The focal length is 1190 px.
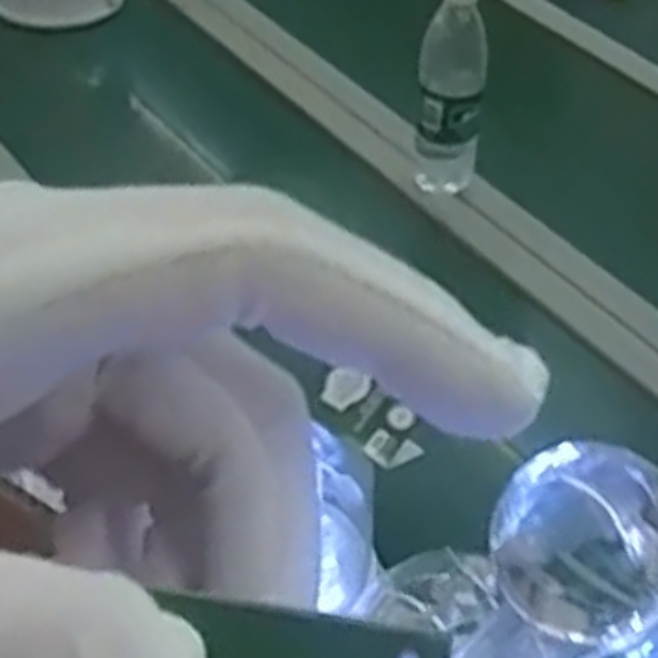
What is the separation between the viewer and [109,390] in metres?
0.17

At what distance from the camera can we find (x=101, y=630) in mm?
138

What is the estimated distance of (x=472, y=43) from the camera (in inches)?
44.13

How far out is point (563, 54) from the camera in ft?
4.92

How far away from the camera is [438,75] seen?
44.17 inches

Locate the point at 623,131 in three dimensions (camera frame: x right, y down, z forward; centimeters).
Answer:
(36.1, -24.3, 141.6)

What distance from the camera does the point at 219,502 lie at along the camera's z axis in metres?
0.17

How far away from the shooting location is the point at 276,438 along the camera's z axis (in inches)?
6.73

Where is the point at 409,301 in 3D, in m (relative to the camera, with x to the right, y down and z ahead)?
(0.010, -0.004, 0.152)

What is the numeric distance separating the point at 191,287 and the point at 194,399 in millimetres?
23

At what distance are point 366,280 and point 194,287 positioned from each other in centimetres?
2.1

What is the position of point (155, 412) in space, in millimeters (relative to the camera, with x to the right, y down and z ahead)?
(-24, 12, 170)

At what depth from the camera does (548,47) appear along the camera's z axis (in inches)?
59.50

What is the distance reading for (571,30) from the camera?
1.49 meters

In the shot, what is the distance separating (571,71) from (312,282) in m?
1.41
